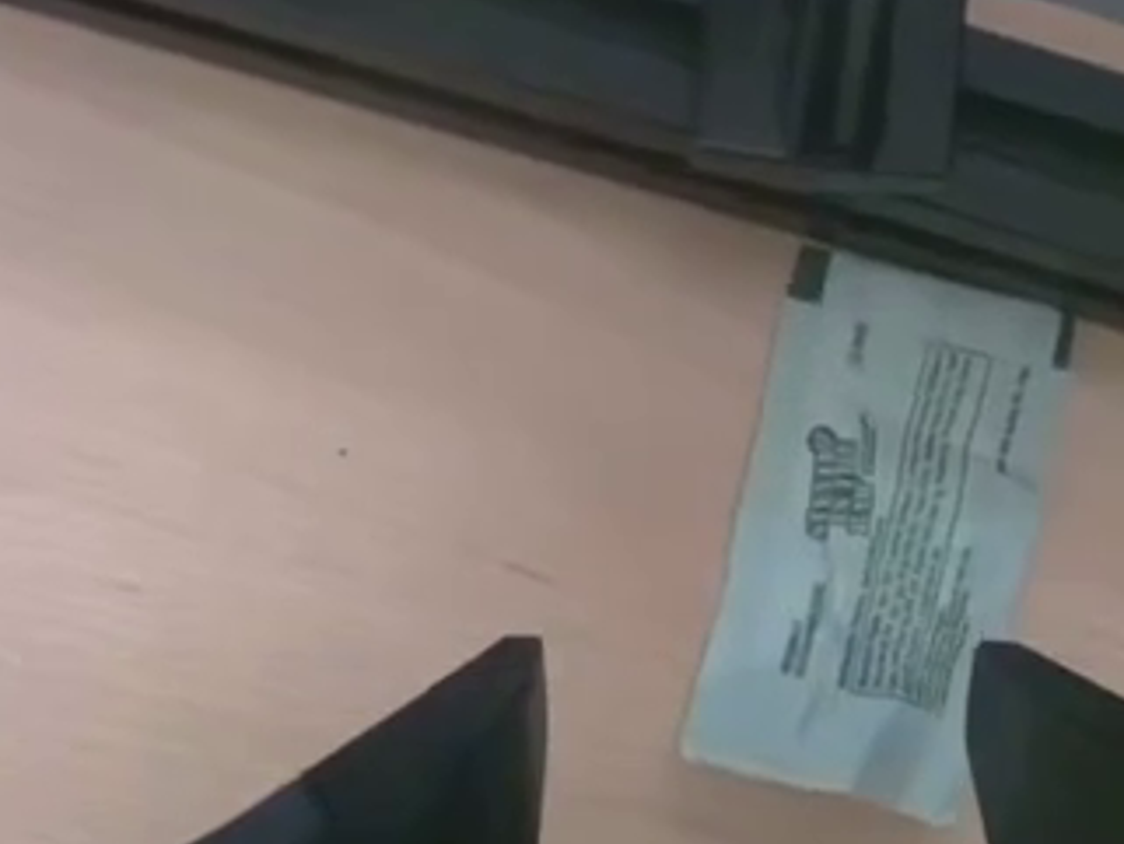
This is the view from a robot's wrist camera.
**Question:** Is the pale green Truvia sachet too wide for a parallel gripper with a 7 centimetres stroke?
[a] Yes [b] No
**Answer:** [b] No

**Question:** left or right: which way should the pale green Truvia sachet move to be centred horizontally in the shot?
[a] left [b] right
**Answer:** [a] left

